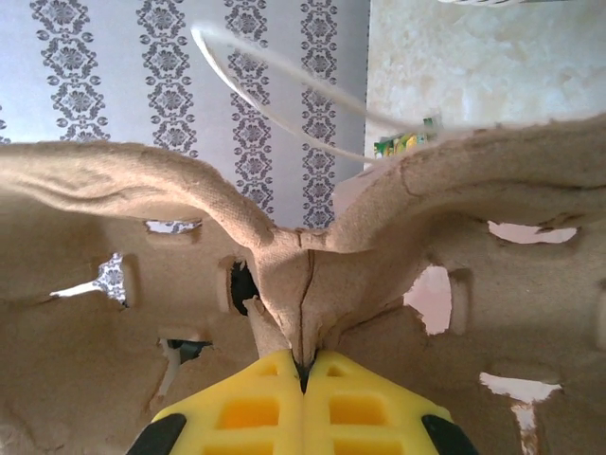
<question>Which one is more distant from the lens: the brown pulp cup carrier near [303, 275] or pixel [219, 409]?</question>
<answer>the brown pulp cup carrier near [303, 275]</answer>
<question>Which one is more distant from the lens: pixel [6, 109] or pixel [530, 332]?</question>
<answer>pixel [6, 109]</answer>
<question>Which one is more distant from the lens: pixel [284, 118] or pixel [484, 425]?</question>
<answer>pixel [284, 118]</answer>
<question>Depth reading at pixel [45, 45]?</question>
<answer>about 53 cm</answer>
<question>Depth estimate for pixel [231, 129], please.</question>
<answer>about 66 cm</answer>
